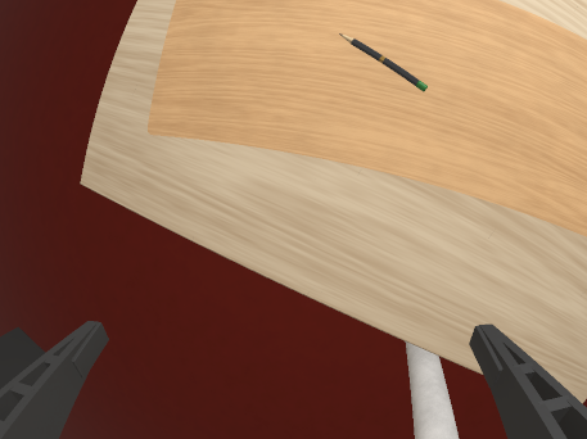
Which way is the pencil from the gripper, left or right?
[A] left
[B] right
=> B
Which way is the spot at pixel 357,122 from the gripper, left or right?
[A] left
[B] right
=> B
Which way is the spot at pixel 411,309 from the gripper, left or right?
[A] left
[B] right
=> B
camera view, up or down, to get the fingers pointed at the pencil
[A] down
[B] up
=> B
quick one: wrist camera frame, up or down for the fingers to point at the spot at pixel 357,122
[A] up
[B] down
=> A
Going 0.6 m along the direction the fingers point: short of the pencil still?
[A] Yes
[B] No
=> B
